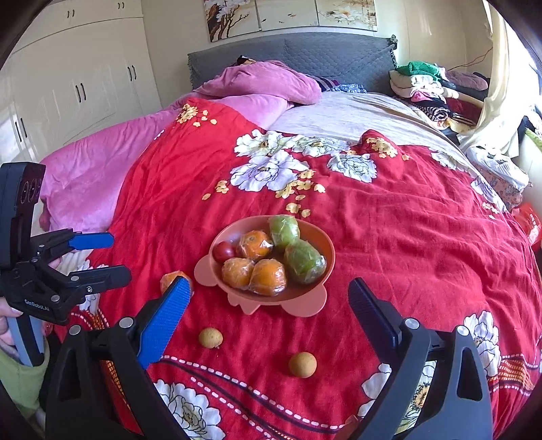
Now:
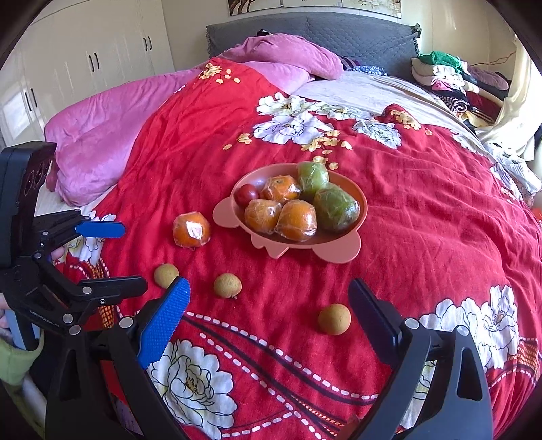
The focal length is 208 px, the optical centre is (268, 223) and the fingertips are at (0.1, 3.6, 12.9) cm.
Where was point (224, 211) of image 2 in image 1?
[203, 269]
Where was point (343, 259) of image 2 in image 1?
[309, 313]
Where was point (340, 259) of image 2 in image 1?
[307, 313]
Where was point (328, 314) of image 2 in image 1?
[297, 360]
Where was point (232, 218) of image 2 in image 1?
[211, 277]
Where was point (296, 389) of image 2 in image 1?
[272, 421]
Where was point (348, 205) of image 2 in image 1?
[313, 262]
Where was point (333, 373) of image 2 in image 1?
[303, 408]
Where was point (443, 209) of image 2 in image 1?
[415, 246]
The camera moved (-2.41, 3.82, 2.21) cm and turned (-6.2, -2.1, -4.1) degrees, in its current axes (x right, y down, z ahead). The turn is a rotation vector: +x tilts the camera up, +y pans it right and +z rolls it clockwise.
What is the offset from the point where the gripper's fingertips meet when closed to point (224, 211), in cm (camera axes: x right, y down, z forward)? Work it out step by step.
In image 1: (203, 269)
Lens distortion: too large to triangulate
Depth ≈ 22.7 cm
Right of the camera = (x - centre x) · depth / focal length = (224 - 268) · 22.7 / 208 = -4.8 cm
Down from the camera = (y - centre y) · depth / focal length = (211 - 223) · 22.7 / 208 = -1.3 cm
From the fingertips = (right, down, depth) - fingertips = (-4.8, -1.3, 22.7) - (0.1, 3.6, 12.9) = (-4.9, -4.9, 9.8) cm
Between the fingers? no
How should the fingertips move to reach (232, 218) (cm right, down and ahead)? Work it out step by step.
In image 1: (211, 277)
Lens distortion: too large to triangulate
Depth ≈ 21.8 cm
Right of the camera = (x - centre x) · depth / focal length = (232 - 268) · 21.8 / 208 = -3.8 cm
Down from the camera = (y - centre y) · depth / focal length = (218 - 223) · 21.8 / 208 = -0.5 cm
From the fingertips = (right, down, depth) - fingertips = (-3.8, -0.5, 21.8) - (0.1, 3.6, 12.9) = (-3.9, -4.1, 8.9) cm
Between the fingers? no
